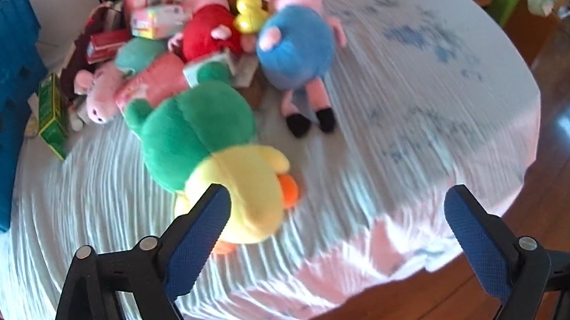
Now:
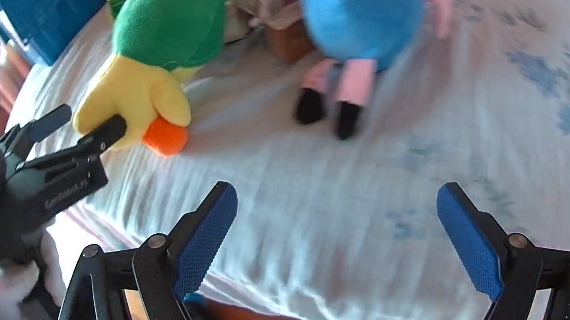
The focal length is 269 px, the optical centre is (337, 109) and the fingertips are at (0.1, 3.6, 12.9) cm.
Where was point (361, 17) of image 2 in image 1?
[308, 55]
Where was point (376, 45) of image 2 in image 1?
[319, 68]
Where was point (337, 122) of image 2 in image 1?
[319, 123]
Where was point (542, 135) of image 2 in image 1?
[434, 70]
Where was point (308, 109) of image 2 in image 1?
[298, 127]
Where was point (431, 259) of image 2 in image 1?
[421, 158]
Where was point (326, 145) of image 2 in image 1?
[325, 139]
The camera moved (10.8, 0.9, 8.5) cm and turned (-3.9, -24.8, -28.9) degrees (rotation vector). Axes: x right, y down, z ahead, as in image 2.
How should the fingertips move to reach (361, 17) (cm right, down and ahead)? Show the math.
Same point in image 1: (308, 55)
Lens distortion: small
Corrected for the turn = (308, 55) rotated by (3.9, 24.8, 28.9) degrees = (462, 54)
Shift in x = 462 - 361 = 101 px
Pixels from centre = 462 - 337 = 125 px
Depth = (focal length × move right - pixels from centre × move ahead) / shift = (269 × 10.8 - 125 × 8.5) / 101 = (2905.2 - 1062.5) / 101 = 1842.7 / 101 = 18.2 cm
Right of the camera ≈ 1.7 cm
Down from the camera ≈ -6.5 cm
Offset = (right, down, depth) - fingertips = (1.7, -6.5, 18.2) - (0.1, 3.6, 12.9) = (1.6, -10.1, 5.3) cm
Between the fingers? no
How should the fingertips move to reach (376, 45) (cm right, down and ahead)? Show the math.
Same point in image 1: (319, 68)
Lens distortion: small
Corrected for the turn = (319, 68) rotated by (3.9, 24.8, 28.9) degrees = (466, 72)
Shift in x = 466 - 376 = 90 px
Pixels from centre = 466 - 337 = 129 px
Depth = (focal length × move right - pixels from centre × move ahead) / shift = (269 × 10.8 - 129 × 8.5) / 90 = (2905.2 - 1096.5) / 90 = 1808.7 / 90 = 20.1 cm
Right of the camera = (x - centre x) × depth / focal length = (376 - 337) × 20.1 / 269 = 2.9 cm
Down from the camera = (y - centre y) × depth / focal length = (45 - 109) × 20.1 / 269 = -4.8 cm
Offset = (right, down, depth) - fingertips = (2.9, -4.8, 20.1) - (0.1, 3.6, 12.9) = (2.8, -8.4, 7.2) cm
Between the fingers? no
